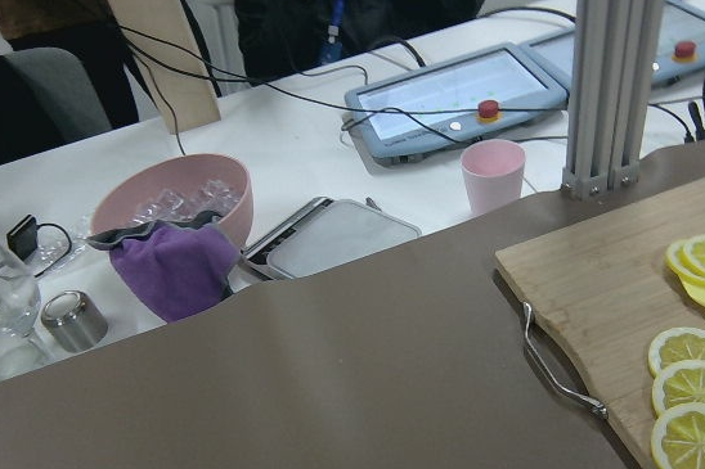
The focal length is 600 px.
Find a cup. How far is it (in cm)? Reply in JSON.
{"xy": [493, 163], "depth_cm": 71.8}
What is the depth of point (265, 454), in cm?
44.3
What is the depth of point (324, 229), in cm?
72.7
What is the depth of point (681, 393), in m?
0.39
